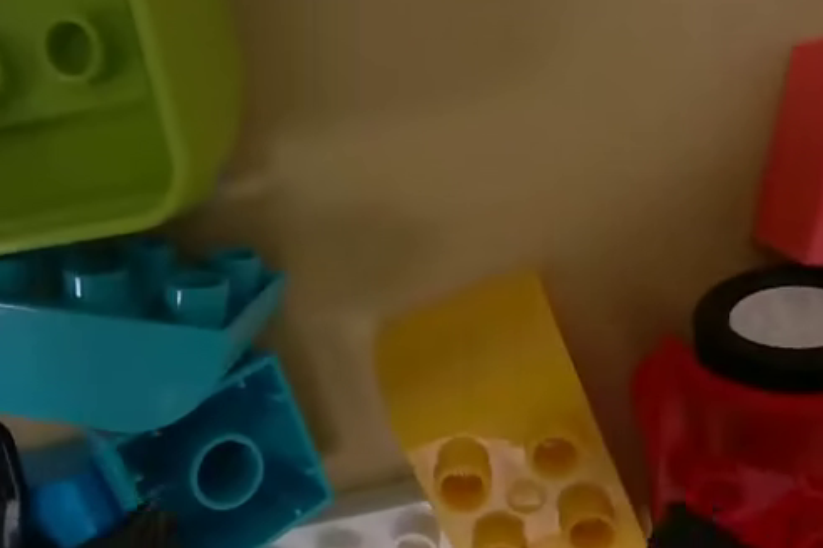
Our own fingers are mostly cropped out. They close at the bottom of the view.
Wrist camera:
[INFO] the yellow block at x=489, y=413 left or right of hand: right
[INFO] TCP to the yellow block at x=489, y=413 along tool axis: 0.02 metres
